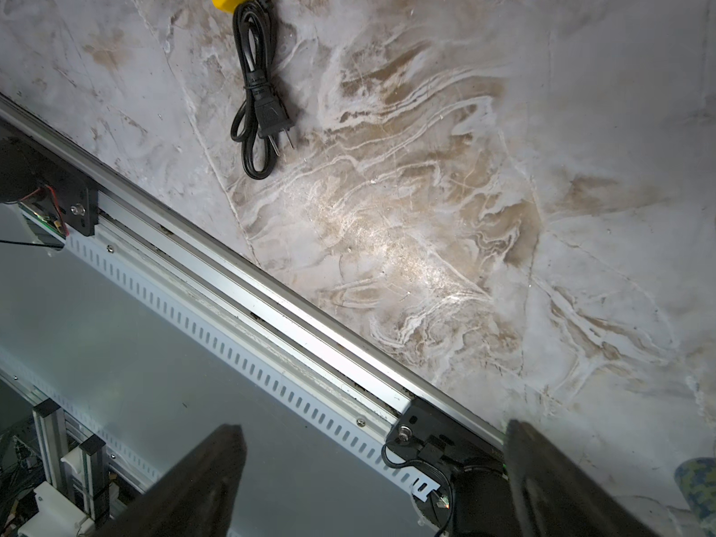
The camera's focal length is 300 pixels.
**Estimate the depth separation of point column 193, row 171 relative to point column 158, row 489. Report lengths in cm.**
Around 22.8 cm deeper.

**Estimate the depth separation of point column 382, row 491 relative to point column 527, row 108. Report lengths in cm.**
Around 16.8 cm deeper.

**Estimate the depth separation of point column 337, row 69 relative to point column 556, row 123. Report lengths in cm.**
Around 3.9 cm deeper.

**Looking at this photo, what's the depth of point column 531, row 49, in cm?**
17.1 cm, roughly.

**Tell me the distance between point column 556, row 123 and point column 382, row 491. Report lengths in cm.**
37.9 cm

